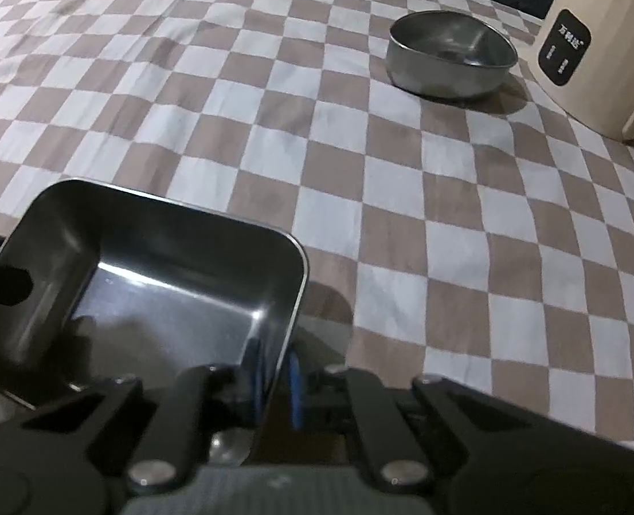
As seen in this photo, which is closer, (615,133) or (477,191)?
(477,191)

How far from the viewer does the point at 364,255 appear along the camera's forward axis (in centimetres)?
24.4

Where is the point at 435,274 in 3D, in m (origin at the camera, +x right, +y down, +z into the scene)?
(0.070, 0.010, 0.243)

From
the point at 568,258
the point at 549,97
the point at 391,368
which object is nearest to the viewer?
the point at 391,368

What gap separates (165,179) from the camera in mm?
255

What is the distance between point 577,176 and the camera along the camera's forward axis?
1.014ft

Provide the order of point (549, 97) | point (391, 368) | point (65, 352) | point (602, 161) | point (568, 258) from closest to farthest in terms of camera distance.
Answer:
point (65, 352), point (391, 368), point (568, 258), point (602, 161), point (549, 97)

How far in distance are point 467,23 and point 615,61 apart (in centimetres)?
14.9

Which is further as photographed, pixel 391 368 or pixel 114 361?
pixel 391 368

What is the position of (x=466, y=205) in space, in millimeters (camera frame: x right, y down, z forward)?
(102, -35, 274)

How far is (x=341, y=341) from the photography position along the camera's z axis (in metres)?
0.217

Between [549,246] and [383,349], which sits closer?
[383,349]

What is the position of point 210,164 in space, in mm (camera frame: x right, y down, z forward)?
(-69, -60, 265)

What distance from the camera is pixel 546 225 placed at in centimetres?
27.5

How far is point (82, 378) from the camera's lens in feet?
0.543

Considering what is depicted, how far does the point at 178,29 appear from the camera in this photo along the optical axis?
342 mm

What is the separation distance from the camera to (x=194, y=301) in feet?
0.628

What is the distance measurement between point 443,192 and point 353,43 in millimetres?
178

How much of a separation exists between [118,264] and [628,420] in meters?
0.320

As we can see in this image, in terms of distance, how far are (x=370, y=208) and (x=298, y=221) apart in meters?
0.046

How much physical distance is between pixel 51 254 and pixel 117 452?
14.2 cm

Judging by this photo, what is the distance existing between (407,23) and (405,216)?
0.558 ft

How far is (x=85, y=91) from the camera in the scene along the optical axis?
11.40 inches
